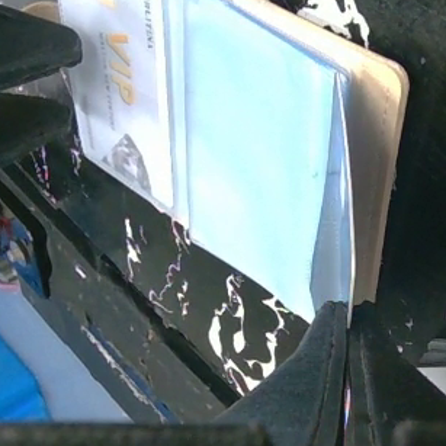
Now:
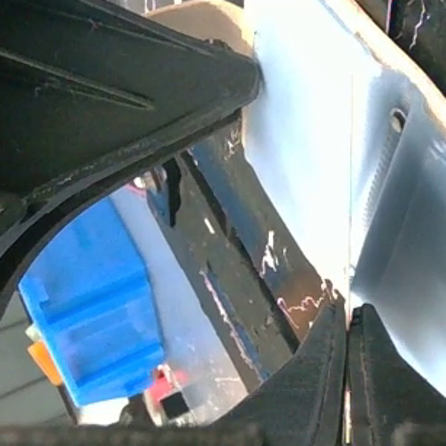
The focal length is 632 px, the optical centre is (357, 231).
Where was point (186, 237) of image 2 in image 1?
[62, 300]
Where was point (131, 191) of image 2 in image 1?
[0, 289]
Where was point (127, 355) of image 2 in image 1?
out of view
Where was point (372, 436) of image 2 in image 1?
on the gripper
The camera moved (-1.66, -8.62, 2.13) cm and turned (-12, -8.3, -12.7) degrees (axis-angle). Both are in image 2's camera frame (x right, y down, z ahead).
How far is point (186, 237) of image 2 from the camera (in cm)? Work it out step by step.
Same point in image 1: (62, 300)
Lens distortion: small
Corrected for the turn = (62, 300) rotated by (12, 8.3, 12.7) degrees = (171, 114)
Disparity in y = 114 − 237 = -123 px
Pixels from centre = 114 − 231 = -117 px
Depth = (focal length × move down − pixels from centre × move ahead) ÷ disparity = (632 × (-8.62) − (-117) × 2.13) ÷ (-123) = (-5447.84 − (-249.21)) ÷ (-123) = -5198.63 ÷ (-123) = 42.3 cm
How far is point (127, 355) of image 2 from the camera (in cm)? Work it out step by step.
Same point in image 1: out of view, so can't triangulate
Depth ≈ 71.5 cm
